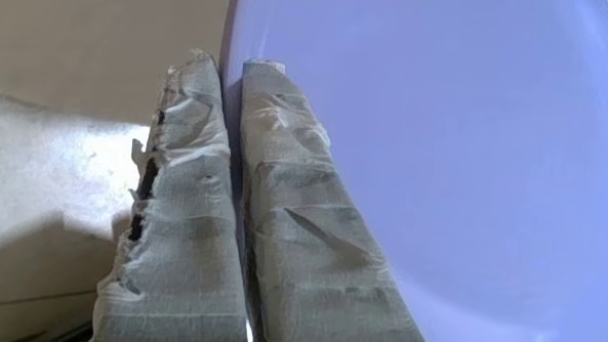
The camera sees the point at x=346, y=155 at a depth of 167 mm.
The point at x=496, y=48 has a depth from the camera of 195 mm.
The camera's distance to the point at x=604, y=209 is greater than its distance to the point at x=379, y=70 by 51 mm.
The point at x=600, y=195 sits 222 mm from the camera.
Relative to the camera, the point at x=488, y=323 sits at a depth of 198 mm.
The camera is separated from the point at x=551, y=210 by 211 mm.
